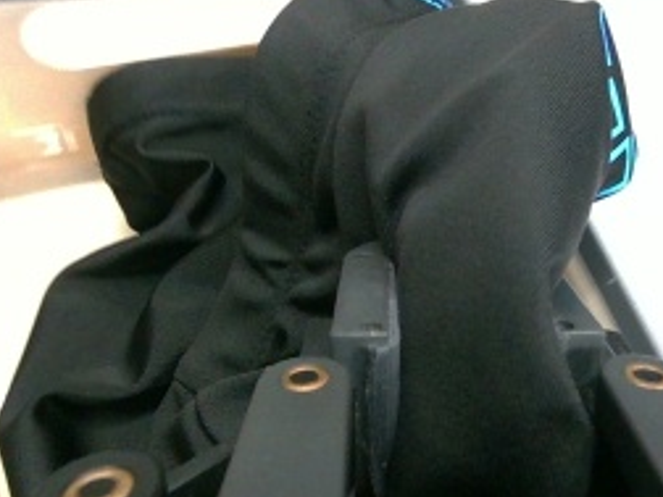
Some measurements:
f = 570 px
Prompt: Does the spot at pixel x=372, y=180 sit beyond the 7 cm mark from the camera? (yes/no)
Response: Yes.

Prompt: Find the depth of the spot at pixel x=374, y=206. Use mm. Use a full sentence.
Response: The estimated depth of the spot at pixel x=374, y=206 from the camera is 98 mm.

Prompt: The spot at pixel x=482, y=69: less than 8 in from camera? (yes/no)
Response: Yes.

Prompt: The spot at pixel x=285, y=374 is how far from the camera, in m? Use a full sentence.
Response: The estimated depth of the spot at pixel x=285, y=374 from the camera is 0.074 m.

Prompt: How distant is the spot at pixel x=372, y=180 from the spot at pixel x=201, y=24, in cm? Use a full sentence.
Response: The Euclidean distance from the spot at pixel x=201, y=24 to the spot at pixel x=372, y=180 measures 12.5 cm.

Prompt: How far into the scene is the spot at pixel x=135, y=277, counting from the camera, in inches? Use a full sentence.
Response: The spot at pixel x=135, y=277 has a depth from the camera of 8.1 in.

